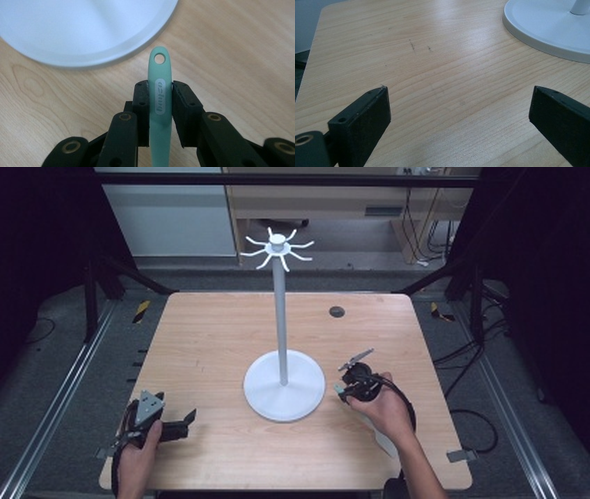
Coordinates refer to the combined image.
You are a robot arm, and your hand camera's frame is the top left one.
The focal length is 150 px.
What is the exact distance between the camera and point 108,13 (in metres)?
0.150

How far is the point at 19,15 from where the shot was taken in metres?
0.150

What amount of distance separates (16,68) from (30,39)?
34 millimetres

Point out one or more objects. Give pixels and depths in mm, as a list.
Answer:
- slim mint-green handle (160, 94): 91 mm

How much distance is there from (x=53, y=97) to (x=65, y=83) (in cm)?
1.8

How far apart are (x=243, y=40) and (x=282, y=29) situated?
43 millimetres

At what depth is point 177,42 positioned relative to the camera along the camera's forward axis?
15.4 cm

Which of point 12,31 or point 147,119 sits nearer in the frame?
point 147,119

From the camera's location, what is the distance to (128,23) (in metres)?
0.148

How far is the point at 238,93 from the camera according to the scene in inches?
5.68

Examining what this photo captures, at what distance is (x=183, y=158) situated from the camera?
0.135 m

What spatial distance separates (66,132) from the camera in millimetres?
140

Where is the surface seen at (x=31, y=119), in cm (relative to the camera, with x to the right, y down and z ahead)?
(-10.9, 3.4, 14.2)

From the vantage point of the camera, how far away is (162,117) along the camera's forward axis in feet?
0.305

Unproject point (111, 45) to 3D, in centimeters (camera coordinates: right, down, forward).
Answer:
(-3.4, -3.6, 14.4)

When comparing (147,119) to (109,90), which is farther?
(109,90)
